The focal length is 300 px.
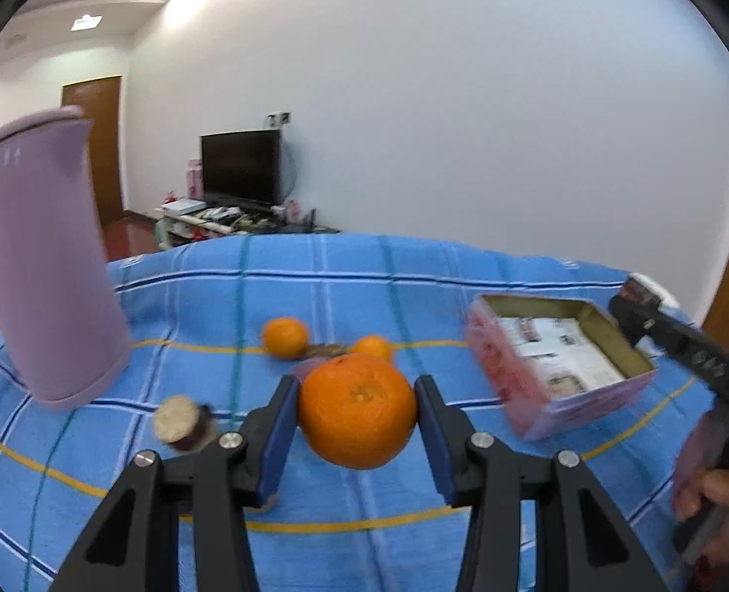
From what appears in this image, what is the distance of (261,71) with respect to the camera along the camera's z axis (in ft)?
4.703

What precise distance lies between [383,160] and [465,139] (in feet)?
1.361

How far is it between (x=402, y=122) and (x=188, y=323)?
134.1 centimetres

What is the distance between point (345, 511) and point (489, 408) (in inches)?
5.84

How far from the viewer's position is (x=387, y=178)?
1394 millimetres

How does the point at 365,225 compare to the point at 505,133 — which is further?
the point at 365,225

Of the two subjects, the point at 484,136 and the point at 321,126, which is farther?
the point at 321,126

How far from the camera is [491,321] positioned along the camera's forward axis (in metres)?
0.261

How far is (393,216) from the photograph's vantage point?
1.463 m

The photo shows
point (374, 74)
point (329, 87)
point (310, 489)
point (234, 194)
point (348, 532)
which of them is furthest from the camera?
point (234, 194)

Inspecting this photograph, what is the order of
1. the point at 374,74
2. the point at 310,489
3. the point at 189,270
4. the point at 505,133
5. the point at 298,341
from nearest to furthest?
the point at 310,489 → the point at 298,341 → the point at 189,270 → the point at 505,133 → the point at 374,74

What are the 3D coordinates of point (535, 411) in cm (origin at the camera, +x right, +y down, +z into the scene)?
(12.8, 8.5, 18.6)

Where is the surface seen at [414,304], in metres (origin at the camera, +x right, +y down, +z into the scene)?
(0.055, 0.009, 0.327)

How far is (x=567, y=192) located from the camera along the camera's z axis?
1.004m

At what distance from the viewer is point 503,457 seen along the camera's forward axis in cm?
6.7

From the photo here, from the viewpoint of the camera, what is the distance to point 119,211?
294.9 cm

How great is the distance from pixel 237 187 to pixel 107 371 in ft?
5.911

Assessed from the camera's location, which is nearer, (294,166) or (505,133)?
(505,133)

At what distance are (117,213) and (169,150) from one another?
5.575ft

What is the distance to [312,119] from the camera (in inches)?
56.68

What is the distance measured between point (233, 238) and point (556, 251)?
1291mm

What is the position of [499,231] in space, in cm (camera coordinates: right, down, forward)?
(60.7, -29.4, 123.6)

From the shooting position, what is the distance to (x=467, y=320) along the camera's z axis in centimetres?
31.0
